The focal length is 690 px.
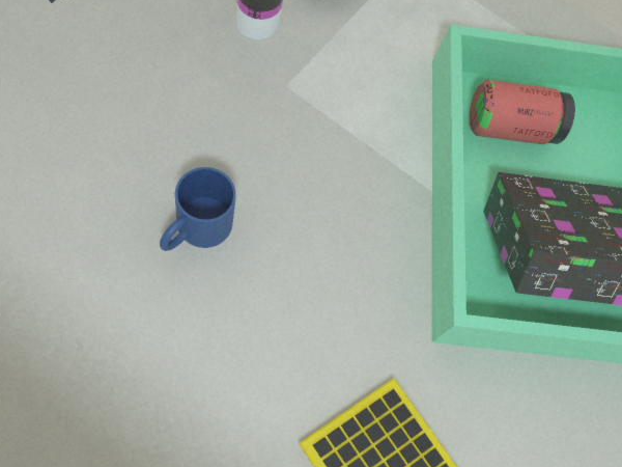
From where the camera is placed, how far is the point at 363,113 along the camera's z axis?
0.92 m

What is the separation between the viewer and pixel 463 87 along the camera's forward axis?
3.154 feet

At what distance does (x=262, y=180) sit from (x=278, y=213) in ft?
0.16

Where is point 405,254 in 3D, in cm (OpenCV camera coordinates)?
(11.6, 2.6, 85.4)

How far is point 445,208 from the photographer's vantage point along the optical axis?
831mm

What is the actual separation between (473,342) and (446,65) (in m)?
0.35

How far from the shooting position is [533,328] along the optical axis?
76.0 centimetres

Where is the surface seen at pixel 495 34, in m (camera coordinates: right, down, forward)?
(0.235, -0.254, 0.911)

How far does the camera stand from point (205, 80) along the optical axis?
0.91 metres

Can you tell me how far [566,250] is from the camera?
0.74 meters

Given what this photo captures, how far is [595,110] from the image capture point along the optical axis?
3.214 feet

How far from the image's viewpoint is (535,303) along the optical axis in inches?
33.54

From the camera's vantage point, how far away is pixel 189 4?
951 mm

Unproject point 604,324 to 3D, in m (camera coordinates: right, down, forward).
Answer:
(0.355, 0.110, 0.855)
